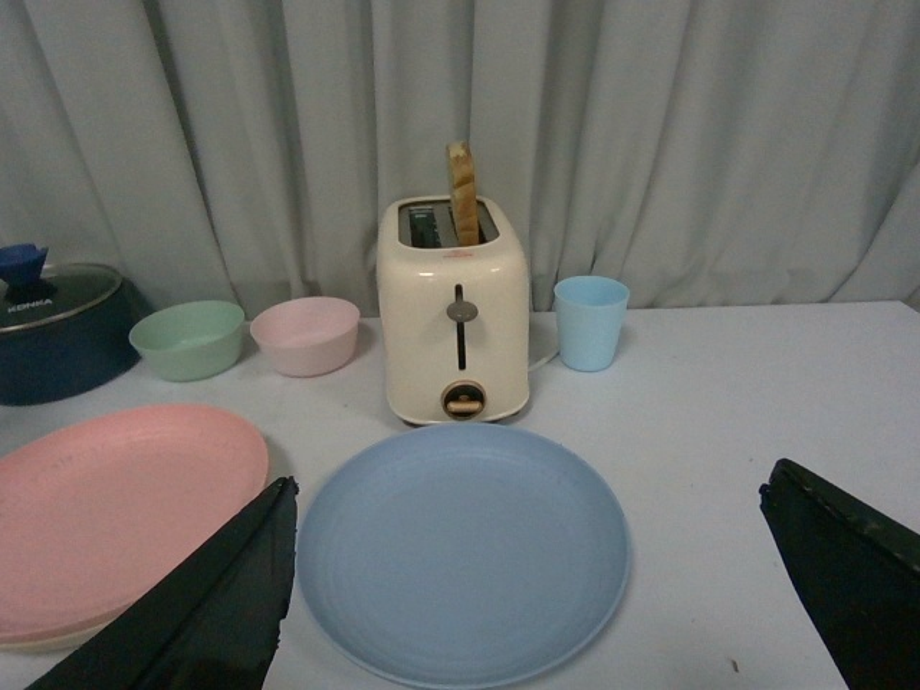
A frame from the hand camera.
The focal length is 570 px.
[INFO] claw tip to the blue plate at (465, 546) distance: 33.0 cm
